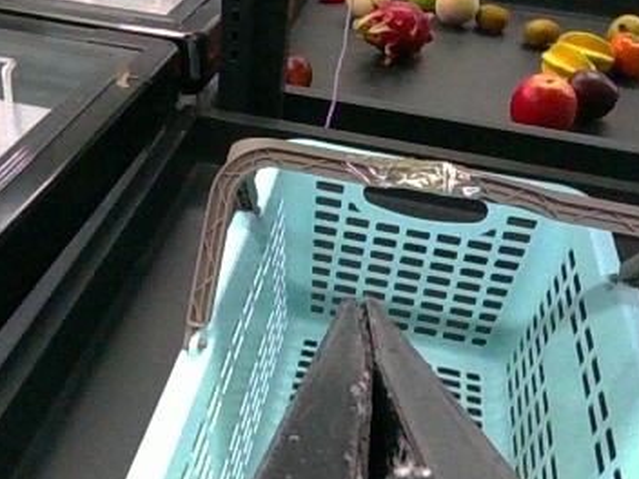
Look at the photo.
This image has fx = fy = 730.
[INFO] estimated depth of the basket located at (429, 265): 0.680 meters
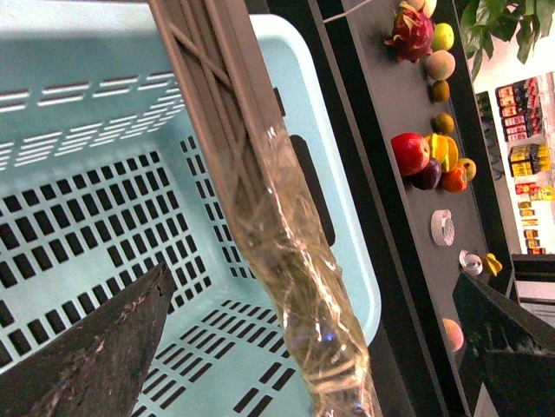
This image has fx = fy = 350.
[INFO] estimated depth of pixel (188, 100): 0.085 meters
